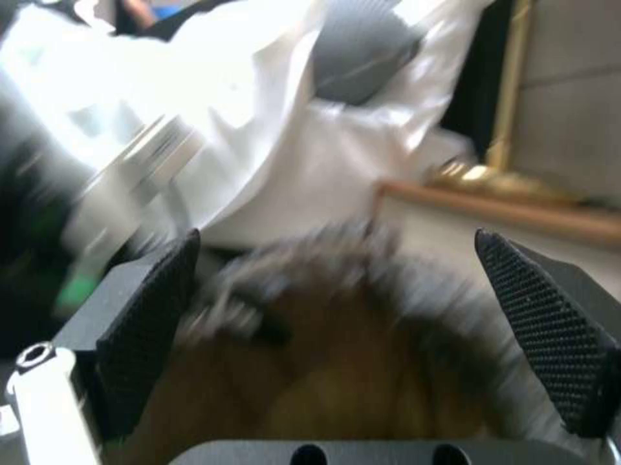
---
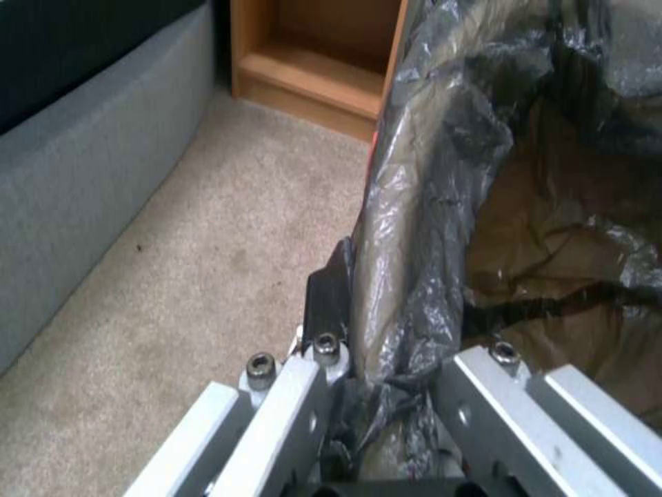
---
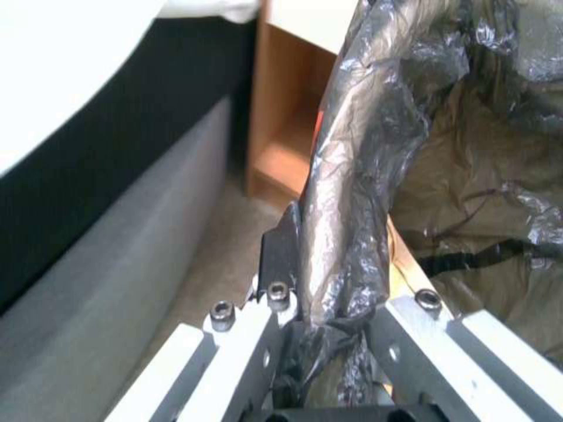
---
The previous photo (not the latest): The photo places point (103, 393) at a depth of 42.3 centimeters.
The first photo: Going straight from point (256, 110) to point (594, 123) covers 54.9 centimeters.
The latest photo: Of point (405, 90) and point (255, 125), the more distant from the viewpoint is point (255, 125).
